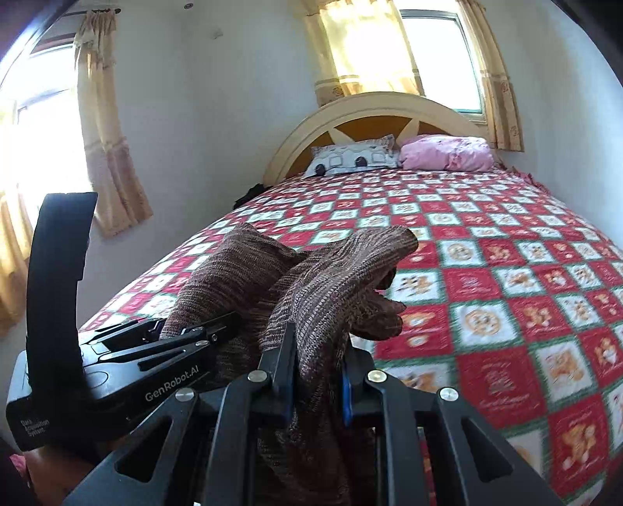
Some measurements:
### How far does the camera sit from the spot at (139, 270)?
4.2 ft.

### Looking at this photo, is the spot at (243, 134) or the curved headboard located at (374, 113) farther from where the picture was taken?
The spot at (243, 134).

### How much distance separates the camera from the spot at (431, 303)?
1.0 ft.

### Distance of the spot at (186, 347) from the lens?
0.3 ft.

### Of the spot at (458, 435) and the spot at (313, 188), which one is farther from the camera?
The spot at (313, 188).

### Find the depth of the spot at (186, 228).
5.4 ft.

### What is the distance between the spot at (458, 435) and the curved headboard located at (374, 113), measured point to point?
5.9 ft.

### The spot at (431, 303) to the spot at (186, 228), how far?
5.9 ft.

